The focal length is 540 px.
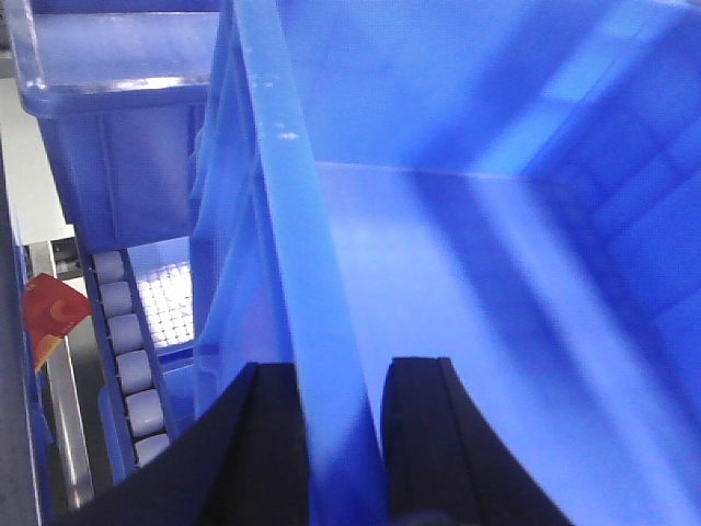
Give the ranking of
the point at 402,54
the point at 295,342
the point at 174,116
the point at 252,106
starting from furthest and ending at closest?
the point at 174,116
the point at 402,54
the point at 252,106
the point at 295,342

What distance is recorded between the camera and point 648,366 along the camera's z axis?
1.163ft

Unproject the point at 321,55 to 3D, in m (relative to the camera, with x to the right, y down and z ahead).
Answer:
(-0.008, -0.094, 0.280)

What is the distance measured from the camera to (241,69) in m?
0.184

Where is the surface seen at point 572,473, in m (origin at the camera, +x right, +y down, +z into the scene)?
(0.127, 0.127, 0.295)

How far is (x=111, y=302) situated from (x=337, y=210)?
10.03 inches

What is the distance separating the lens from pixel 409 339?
31.0 centimetres

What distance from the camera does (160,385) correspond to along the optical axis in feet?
1.458

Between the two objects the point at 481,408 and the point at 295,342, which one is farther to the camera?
the point at 481,408

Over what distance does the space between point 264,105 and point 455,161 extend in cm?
27.1

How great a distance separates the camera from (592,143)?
40.3 centimetres

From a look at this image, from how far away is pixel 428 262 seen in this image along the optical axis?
355mm

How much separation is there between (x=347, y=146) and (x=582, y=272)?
0.192m

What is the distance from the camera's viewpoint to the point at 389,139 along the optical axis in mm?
359

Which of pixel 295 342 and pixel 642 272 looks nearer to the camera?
pixel 295 342

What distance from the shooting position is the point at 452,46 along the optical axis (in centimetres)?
29.9

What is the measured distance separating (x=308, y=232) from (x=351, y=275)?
212 mm

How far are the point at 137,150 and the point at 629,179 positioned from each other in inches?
14.58

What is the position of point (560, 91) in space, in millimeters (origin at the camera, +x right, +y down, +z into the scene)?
(144, -95, 353)

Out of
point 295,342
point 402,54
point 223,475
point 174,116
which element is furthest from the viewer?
point 174,116

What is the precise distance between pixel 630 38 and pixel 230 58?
266 mm

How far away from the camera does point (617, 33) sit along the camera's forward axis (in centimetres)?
34.6

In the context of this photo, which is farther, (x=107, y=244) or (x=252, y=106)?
(x=107, y=244)
